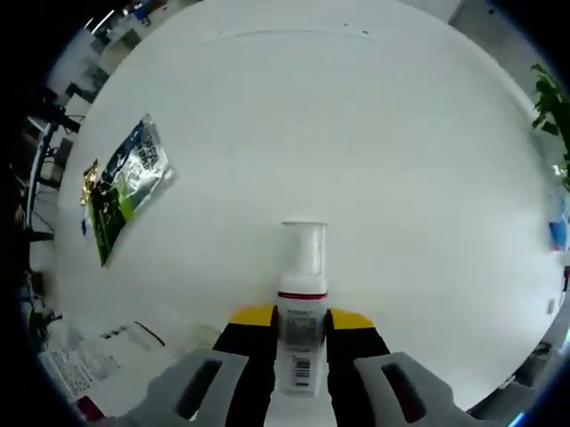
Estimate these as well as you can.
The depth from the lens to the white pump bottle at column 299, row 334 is 0.094 m.
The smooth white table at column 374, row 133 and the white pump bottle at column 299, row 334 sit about 0.158 m from each other.
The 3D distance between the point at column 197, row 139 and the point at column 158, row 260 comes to 0.114 m.
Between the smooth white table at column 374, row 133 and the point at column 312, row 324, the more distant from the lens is the smooth white table at column 374, row 133.
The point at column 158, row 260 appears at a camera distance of 0.131 m.
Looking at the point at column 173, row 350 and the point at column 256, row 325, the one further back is the point at column 173, row 350.
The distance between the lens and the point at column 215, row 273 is 0.128 m.
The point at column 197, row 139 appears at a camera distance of 0.142 m.
